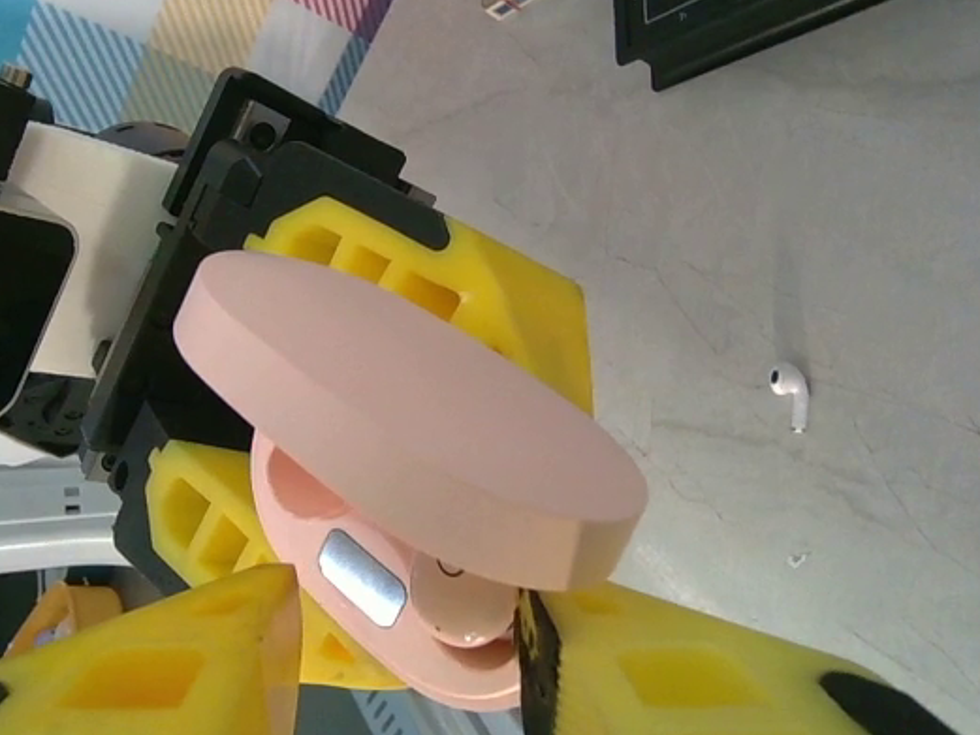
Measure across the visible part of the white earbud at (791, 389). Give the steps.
Physical span ~ 2.8 cm
Edges: (779, 366), (806, 417)
Span in pixels = sqrt((806 - 779)**2 + (417 - 366)**2) = 58 px
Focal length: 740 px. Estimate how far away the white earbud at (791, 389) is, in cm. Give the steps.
Distance = focal length * physical span / span in pixels = 740 * 2.8 / 58 = 35.7 cm
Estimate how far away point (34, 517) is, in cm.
41.1
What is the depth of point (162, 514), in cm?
13.4
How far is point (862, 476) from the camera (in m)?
0.324
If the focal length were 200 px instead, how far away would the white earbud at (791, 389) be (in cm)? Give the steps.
Distance = focal length * physical span / span in pixels = 200 * 2.8 / 58 = 9.7 cm
